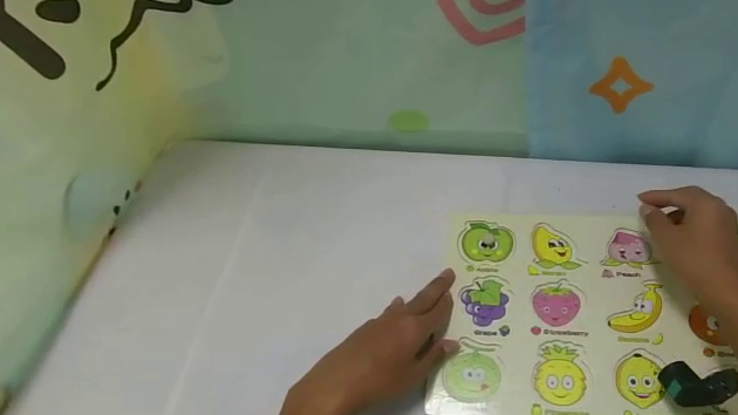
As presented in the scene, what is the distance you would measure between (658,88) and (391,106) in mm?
281

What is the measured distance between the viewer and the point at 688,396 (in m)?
0.404

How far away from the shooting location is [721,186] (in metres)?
0.570

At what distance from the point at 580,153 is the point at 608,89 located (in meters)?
0.105

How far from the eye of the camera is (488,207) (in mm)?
601

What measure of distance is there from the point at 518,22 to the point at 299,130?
11.21 inches

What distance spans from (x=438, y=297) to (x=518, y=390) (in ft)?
0.384

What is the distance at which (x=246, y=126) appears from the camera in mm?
680

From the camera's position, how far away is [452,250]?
1.894 ft

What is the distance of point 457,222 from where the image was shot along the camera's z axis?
0.596 metres

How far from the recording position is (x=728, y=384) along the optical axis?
390mm

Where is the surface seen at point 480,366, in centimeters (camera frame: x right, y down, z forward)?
(9.7, 15.4, 50.1)

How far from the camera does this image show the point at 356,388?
43.3cm

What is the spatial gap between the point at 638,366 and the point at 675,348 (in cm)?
3.7

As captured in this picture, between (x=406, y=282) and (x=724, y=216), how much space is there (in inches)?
11.61

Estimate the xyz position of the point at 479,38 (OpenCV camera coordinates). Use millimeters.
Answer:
(103, -176, 532)

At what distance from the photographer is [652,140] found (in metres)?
0.595

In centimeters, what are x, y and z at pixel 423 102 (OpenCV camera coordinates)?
(6.0, -12.7, 62.6)
